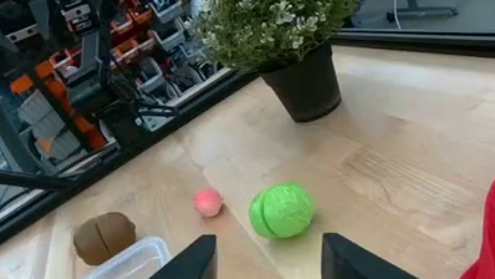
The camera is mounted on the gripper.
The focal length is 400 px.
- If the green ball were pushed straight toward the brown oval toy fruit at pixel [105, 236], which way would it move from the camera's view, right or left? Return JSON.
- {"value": "left"}
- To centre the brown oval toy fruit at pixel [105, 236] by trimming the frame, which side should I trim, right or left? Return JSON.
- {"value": "right"}
